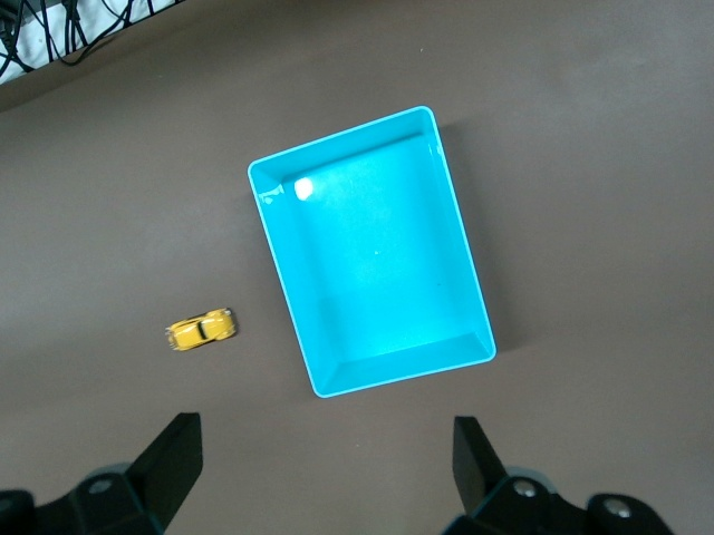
Q1. What's the grasp width for the yellow beetle car?
A1. 45 mm or so.

Q2. Estimate depth: the yellow beetle car.
A2. Around 656 mm.

